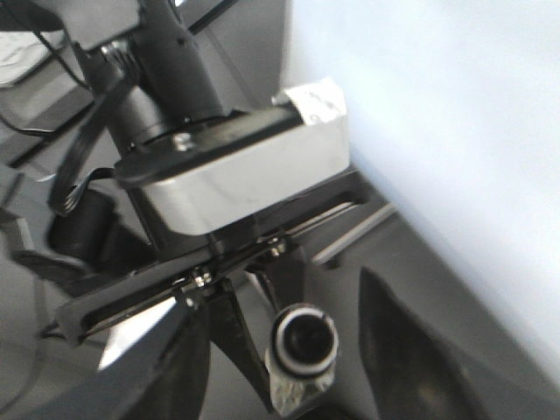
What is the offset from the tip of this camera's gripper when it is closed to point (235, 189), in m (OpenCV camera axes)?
(-0.016, -0.035, 0.020)

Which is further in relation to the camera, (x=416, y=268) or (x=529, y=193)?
(x=416, y=268)

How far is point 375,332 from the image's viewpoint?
9.5 centimetres

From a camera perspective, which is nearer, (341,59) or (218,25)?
(341,59)

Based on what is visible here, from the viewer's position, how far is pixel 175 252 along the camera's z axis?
185 millimetres

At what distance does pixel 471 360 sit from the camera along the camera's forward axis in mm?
75

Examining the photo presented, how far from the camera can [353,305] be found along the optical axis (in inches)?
48.47

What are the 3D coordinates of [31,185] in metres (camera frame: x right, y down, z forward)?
(-0.232, -0.013, 0.411)

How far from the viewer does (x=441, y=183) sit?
1.548 feet

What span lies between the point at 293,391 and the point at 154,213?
0.102 m

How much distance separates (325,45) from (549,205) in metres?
0.375

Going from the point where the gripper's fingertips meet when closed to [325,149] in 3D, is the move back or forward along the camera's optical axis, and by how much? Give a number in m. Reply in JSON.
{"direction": "forward", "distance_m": 0.028}

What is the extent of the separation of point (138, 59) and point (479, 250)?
388 mm

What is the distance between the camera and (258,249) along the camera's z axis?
0.204m

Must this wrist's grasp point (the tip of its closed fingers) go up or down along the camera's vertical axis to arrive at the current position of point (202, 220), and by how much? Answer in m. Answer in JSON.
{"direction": "up", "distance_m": 0.026}

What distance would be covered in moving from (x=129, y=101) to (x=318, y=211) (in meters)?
0.107

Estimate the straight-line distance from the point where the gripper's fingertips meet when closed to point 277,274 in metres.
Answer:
0.089

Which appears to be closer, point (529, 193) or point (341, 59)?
point (529, 193)

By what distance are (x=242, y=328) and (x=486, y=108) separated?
0.314 m

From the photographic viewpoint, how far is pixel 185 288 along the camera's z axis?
199 mm

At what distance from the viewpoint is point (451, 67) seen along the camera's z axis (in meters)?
0.417

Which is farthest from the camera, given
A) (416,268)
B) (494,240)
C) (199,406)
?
(416,268)

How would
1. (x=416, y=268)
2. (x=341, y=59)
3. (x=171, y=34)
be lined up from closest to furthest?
(x=171, y=34) < (x=341, y=59) < (x=416, y=268)

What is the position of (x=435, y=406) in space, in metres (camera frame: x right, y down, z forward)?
(0.023, 0.030, 0.063)

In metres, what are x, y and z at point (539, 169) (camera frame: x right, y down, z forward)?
(0.218, -0.025, 0.362)

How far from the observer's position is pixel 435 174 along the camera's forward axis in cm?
47.7

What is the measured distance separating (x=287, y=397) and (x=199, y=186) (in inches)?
4.72
